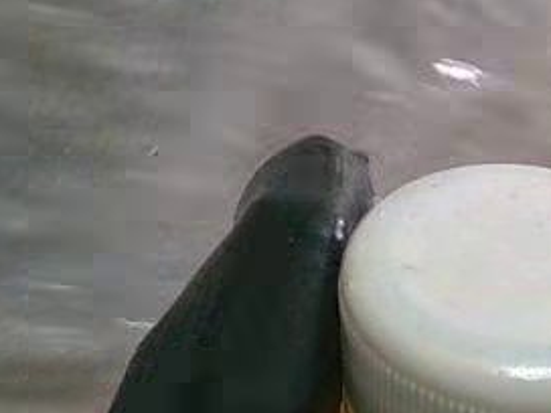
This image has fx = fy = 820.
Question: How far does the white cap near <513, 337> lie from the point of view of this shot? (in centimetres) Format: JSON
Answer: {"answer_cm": 5.9}

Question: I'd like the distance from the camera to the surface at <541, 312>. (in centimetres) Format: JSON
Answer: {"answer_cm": 6.0}

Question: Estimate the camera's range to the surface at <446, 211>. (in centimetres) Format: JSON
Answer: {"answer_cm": 6.9}

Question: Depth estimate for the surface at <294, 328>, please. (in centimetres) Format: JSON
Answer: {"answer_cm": 6.4}

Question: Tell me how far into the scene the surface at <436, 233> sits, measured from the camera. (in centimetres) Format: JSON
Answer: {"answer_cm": 6.7}

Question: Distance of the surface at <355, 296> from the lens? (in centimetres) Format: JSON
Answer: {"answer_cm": 6.4}

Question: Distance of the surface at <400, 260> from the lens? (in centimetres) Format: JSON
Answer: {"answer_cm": 6.6}

